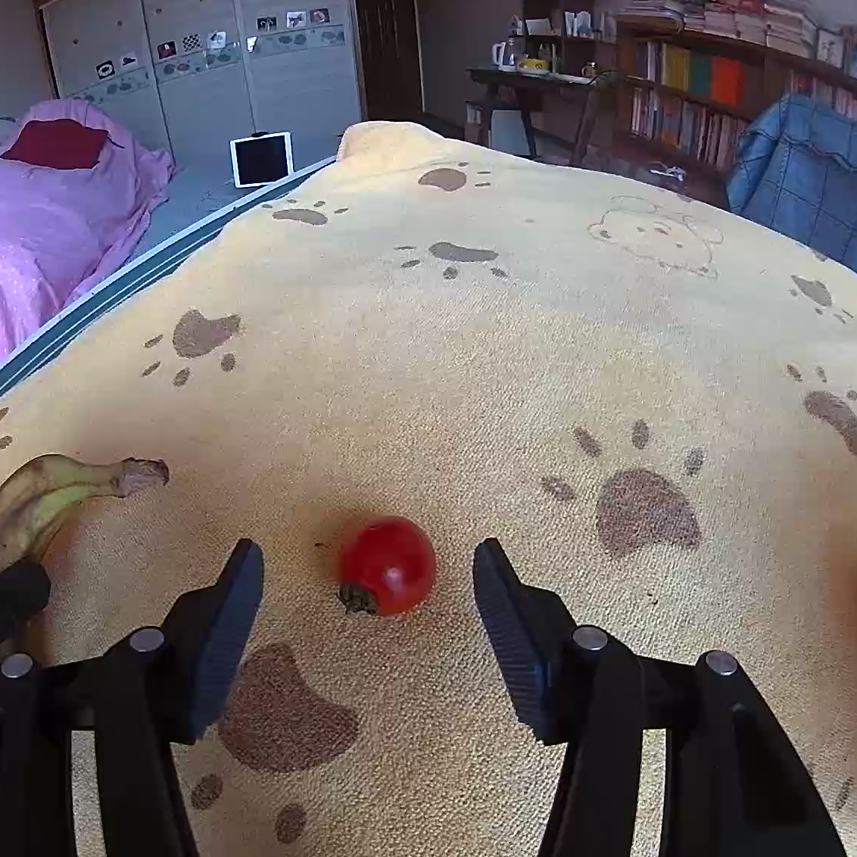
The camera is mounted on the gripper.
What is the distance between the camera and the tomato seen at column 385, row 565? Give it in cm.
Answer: 12.3 cm
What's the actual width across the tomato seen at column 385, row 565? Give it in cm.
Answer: 2.8 cm
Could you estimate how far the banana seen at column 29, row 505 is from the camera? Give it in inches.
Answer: 4.9 in
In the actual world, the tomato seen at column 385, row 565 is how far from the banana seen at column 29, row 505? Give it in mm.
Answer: 118 mm
